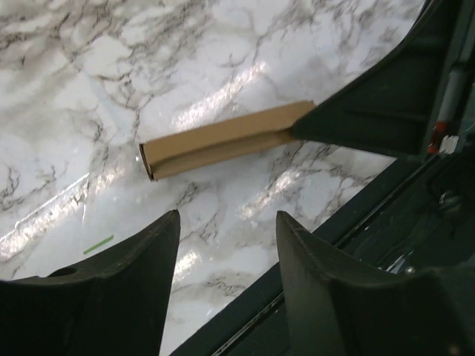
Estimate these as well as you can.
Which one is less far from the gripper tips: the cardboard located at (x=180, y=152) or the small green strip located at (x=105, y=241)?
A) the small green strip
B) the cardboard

B

